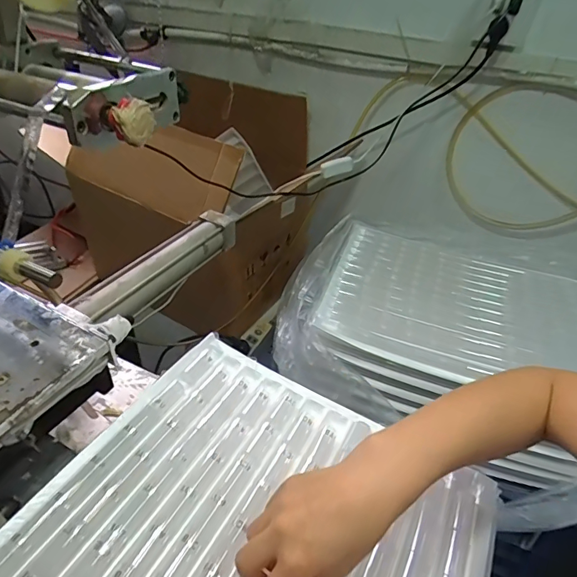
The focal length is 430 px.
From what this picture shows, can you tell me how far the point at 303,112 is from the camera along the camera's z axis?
3.140ft

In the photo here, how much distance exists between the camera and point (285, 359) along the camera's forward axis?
0.673 metres

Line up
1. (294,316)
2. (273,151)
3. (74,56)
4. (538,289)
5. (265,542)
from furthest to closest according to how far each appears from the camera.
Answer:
(273,151) > (538,289) > (294,316) > (74,56) > (265,542)

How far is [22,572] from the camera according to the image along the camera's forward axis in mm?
314

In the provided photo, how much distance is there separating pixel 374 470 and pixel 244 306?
2.400ft

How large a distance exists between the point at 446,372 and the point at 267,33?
821 millimetres

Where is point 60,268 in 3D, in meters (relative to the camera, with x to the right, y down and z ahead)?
(-0.664, -0.059, 1.259)

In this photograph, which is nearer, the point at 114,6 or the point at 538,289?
the point at 538,289

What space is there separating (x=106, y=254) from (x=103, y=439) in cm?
80.8

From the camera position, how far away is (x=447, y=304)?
2.330 ft

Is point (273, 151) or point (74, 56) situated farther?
point (273, 151)

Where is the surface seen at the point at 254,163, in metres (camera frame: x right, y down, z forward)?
(-0.086, -0.315, 1.085)

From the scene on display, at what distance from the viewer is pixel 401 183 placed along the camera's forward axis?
1152mm

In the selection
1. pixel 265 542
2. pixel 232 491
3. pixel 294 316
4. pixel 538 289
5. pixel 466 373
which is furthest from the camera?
pixel 538 289

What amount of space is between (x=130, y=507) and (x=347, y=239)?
595mm

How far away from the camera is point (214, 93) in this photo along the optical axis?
3.372 ft

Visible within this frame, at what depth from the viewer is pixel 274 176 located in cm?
108.6

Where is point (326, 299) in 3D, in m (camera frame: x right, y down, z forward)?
(0.061, 0.018, 0.706)

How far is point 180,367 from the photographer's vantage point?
1.558 ft

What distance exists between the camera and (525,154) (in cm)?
88.7

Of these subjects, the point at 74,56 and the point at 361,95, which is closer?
the point at 74,56

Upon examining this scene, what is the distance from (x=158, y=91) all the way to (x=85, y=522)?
1.296 feet

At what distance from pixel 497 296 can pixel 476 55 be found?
0.453 metres
